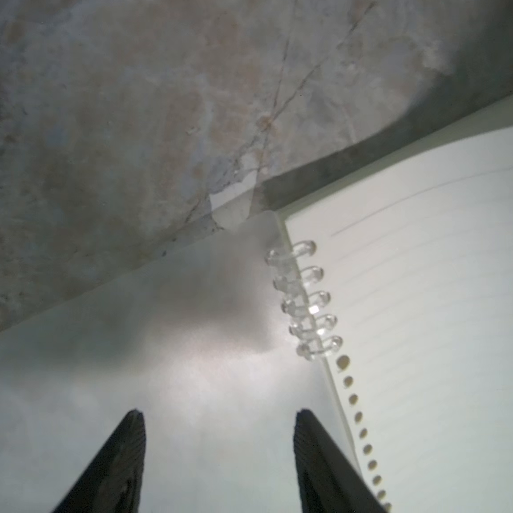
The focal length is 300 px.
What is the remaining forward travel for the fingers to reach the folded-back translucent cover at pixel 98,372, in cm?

approximately 2 centimetres

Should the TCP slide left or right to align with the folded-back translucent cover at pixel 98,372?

left

